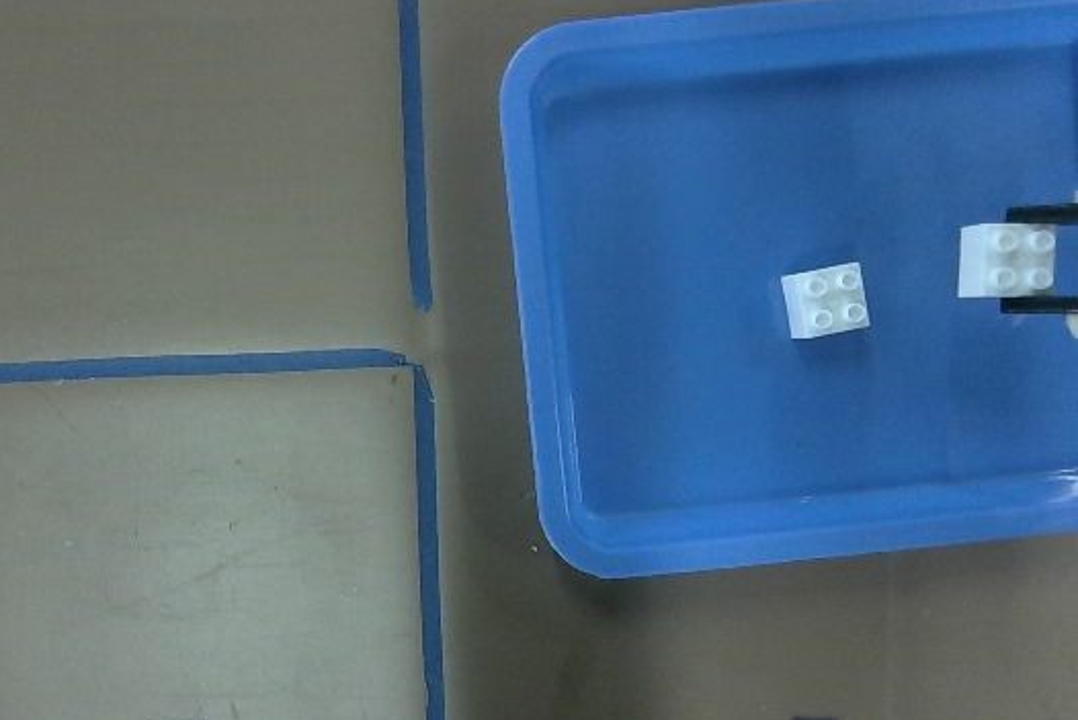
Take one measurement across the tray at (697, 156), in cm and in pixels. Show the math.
True size ~ 26.3 cm
Opposite edges: (784, 3), (838, 555)
Apparent size = sqrt((838 - 784)**2 + (555 - 3)**2) = 555 px
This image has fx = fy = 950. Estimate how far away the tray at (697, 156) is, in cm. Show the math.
Distance from the camera = focal length * true size / apparent size = 950 * 26.3 / 555 = 45.0 cm
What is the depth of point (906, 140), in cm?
48.0
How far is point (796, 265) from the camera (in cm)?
48.4
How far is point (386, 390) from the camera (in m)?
0.49
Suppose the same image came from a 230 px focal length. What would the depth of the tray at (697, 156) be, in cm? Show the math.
Distance from the camera = focal length * true size / apparent size = 230 * 26.3 / 555 = 10.9 cm
